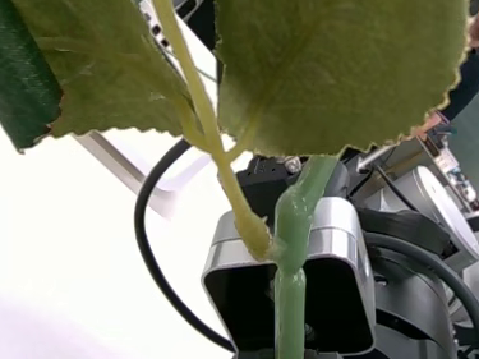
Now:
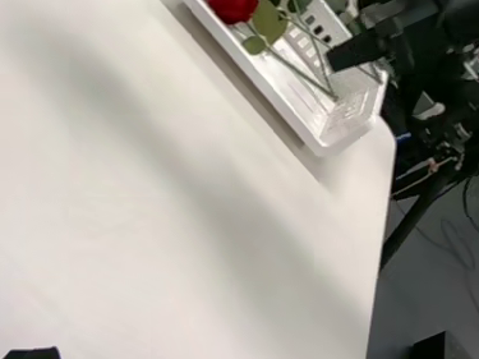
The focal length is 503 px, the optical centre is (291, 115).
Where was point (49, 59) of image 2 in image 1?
out of view
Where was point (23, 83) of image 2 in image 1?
out of view
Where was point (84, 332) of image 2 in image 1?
out of view
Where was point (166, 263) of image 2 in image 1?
out of view
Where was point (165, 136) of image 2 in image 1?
out of view
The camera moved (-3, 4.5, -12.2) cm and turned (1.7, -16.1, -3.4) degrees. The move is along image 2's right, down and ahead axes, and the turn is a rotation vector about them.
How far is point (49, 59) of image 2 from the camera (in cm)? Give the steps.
In image 1: out of view, so can't triangulate
Depth by eye ~ 51.1 cm
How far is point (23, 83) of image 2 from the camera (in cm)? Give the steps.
In image 1: out of view, so can't triangulate
Depth by eye ~ 47.1 cm
